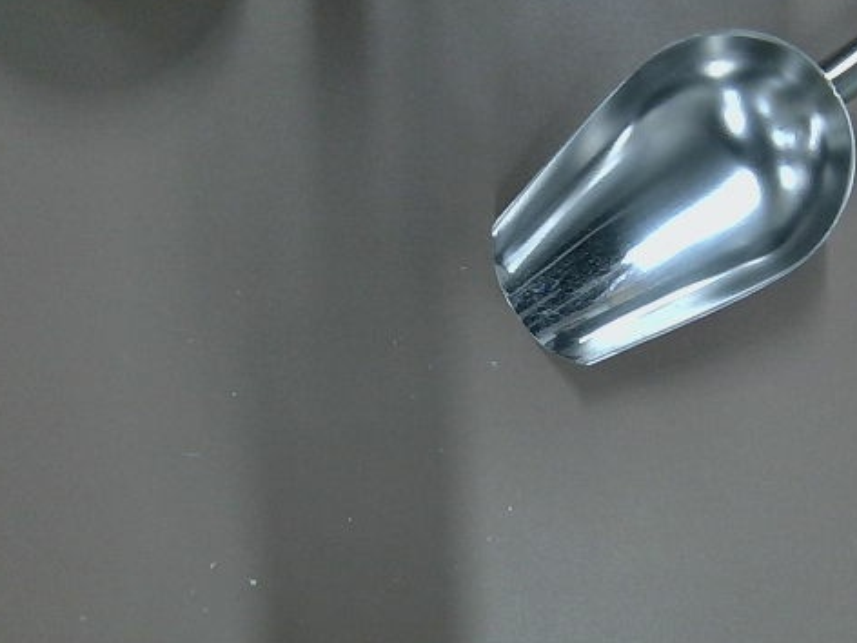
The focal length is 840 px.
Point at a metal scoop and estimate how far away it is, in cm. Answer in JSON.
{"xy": [705, 178], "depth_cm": 33.5}
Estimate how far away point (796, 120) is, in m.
0.323
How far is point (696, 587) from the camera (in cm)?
36.4
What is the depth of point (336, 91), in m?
0.366
